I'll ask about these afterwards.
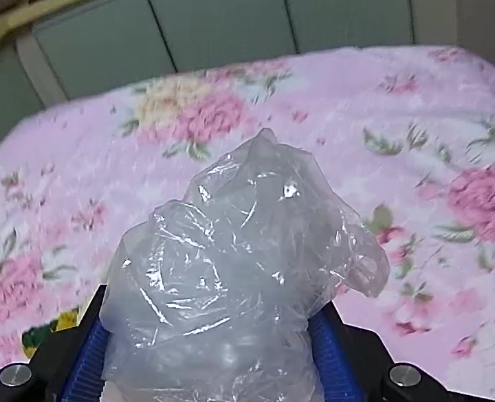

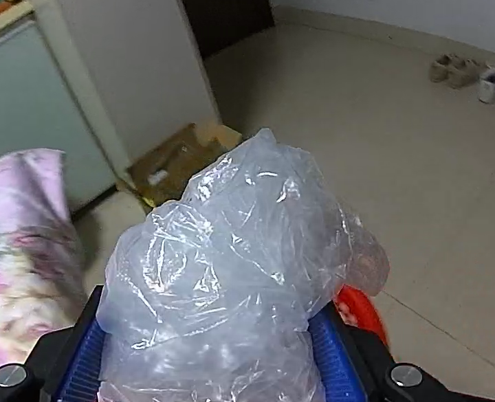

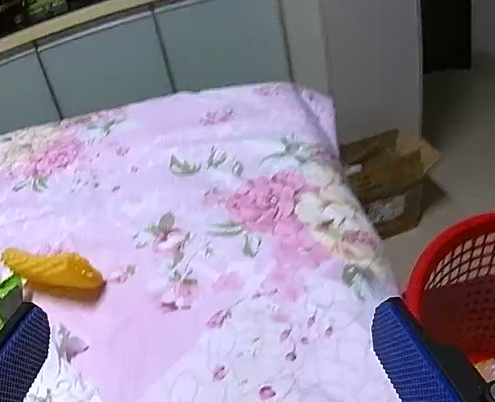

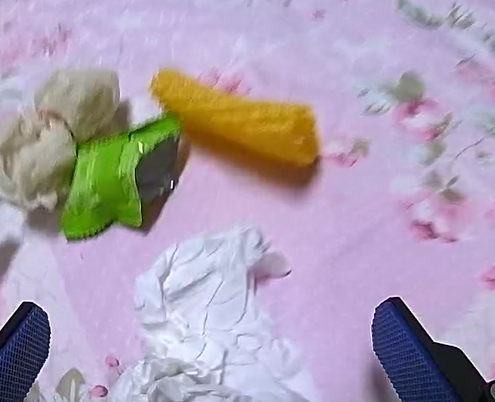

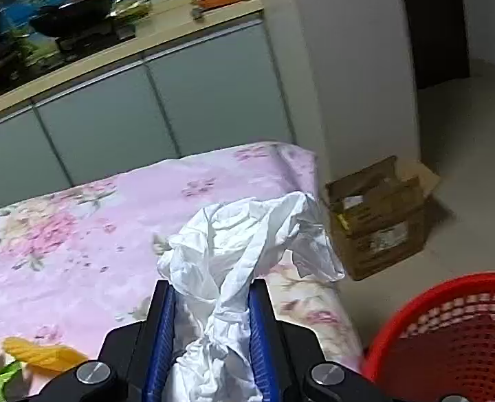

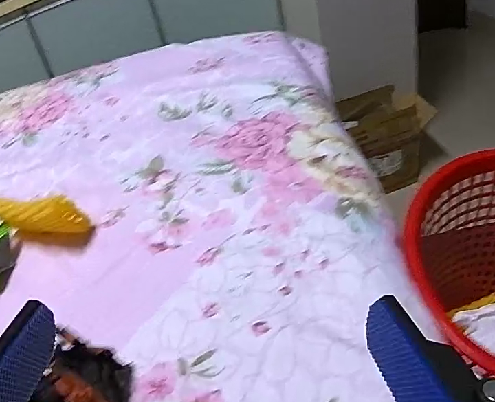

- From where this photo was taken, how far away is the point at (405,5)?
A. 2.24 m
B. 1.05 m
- B
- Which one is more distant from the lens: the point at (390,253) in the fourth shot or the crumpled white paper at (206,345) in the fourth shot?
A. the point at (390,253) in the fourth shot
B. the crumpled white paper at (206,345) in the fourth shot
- A
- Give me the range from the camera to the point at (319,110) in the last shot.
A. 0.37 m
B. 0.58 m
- A
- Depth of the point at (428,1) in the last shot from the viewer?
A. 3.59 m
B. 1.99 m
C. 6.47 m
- B
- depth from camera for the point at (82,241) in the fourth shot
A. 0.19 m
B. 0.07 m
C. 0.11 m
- A
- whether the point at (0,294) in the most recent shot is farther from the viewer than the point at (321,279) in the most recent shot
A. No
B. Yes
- B
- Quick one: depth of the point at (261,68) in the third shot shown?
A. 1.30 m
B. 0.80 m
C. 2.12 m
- A
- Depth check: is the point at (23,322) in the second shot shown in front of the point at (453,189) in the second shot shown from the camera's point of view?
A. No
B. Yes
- B
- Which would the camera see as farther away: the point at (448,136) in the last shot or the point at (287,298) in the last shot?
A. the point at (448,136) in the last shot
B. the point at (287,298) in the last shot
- A
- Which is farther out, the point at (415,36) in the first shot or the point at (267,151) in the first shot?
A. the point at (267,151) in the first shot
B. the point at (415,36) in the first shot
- B
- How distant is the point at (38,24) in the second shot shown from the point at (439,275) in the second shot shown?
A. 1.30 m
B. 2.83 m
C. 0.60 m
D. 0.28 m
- A
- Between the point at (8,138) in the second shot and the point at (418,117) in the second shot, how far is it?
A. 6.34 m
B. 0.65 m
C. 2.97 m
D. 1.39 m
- D
